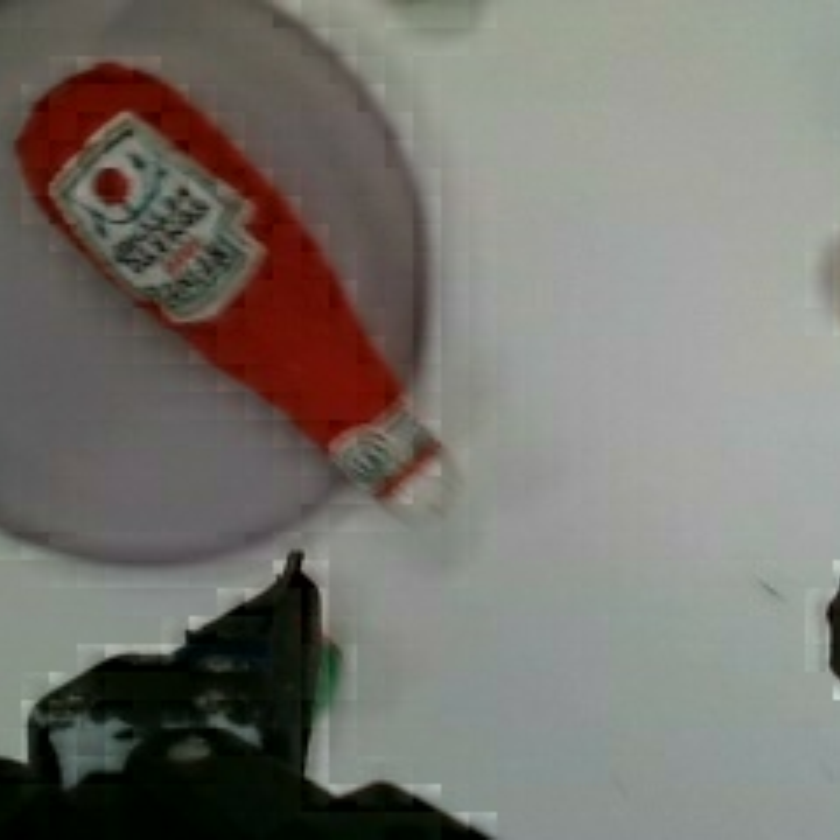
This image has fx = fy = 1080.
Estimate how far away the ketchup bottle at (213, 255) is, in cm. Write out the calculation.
Real size ≈ 21.4 cm
Edge pixels: (50, 92), (444, 486)
Apparent size = √((444 - 50)² + (486 - 92)²) = 557 px
Distance = focal length · real size / apparent size = 1080 · 21.4 / 557 = 41.5 cm
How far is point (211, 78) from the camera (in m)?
0.44
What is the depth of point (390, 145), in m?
0.45
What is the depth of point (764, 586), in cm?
44.3
